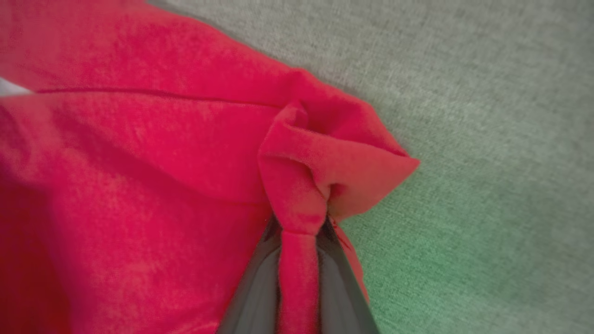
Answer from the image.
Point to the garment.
152,152
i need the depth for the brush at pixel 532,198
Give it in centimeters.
I can't see the brush here.
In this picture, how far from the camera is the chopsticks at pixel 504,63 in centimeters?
I don't see the chopsticks anywhere in the frame.
